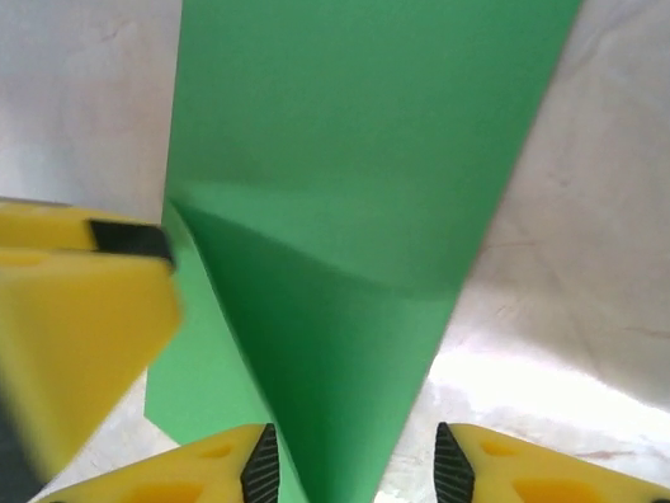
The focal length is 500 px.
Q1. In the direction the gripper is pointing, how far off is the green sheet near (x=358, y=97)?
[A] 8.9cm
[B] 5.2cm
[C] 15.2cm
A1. B

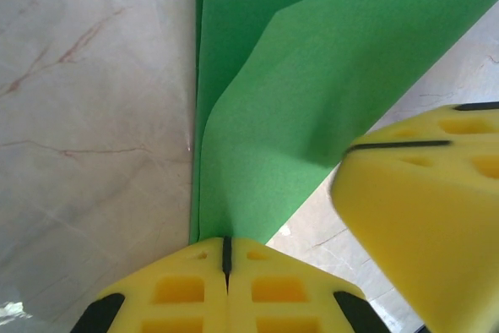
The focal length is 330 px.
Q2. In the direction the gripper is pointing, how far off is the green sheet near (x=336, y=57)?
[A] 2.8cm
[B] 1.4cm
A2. B

